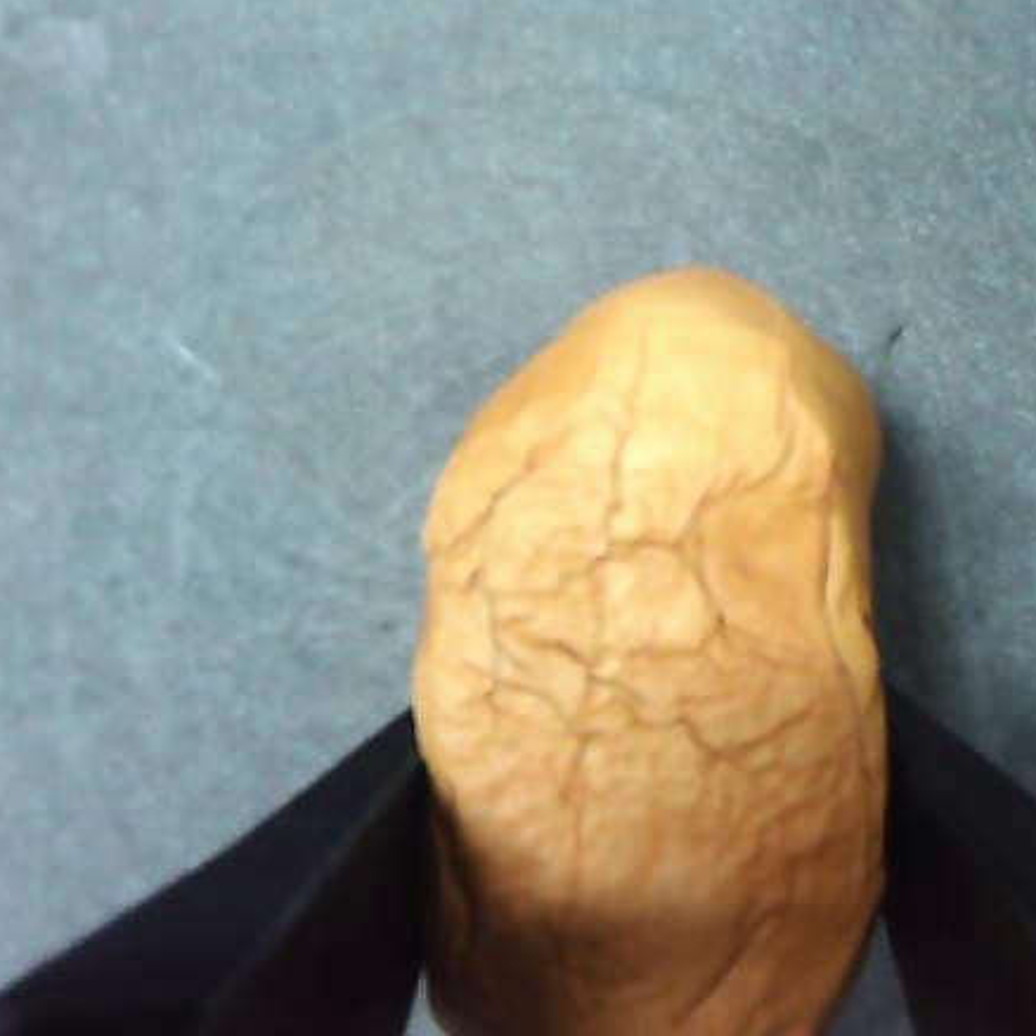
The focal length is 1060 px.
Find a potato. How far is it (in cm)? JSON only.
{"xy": [649, 656], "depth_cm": 9.2}
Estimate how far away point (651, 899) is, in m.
0.089
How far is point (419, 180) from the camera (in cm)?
15.9
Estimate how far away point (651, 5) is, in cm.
16.1
